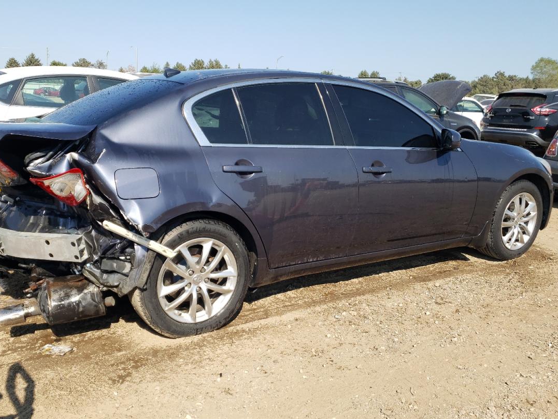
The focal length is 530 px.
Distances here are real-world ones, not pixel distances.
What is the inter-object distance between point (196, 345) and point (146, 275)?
0.61 meters

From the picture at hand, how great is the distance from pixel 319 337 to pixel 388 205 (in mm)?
1225

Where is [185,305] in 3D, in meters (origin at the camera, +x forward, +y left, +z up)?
(3.57, 0.63, -0.64)

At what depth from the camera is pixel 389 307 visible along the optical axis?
417 cm

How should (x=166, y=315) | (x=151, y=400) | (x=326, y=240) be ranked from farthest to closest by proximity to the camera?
(x=326, y=240)
(x=166, y=315)
(x=151, y=400)

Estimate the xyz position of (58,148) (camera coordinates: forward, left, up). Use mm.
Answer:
(3138, 1314, 363)

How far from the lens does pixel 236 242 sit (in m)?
3.53

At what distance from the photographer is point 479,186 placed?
4836 millimetres

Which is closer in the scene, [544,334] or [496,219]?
[544,334]

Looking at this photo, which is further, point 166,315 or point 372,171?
point 372,171

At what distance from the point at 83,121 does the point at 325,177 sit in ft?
5.53

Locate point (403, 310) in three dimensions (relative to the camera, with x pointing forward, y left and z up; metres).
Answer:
(4.13, -0.95, -0.77)

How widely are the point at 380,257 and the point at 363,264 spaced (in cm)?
48

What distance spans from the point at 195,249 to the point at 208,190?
405mm

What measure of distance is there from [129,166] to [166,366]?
1.21 m

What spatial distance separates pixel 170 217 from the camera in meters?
3.21

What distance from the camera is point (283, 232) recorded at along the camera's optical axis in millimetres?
3730

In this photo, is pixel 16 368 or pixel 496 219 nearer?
pixel 16 368

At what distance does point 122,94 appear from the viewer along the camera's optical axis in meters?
3.69

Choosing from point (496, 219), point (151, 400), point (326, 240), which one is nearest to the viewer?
point (151, 400)

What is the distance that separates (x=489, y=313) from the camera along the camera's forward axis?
4.15 meters

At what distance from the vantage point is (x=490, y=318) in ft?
13.3

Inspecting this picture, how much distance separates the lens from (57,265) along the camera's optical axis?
3354mm
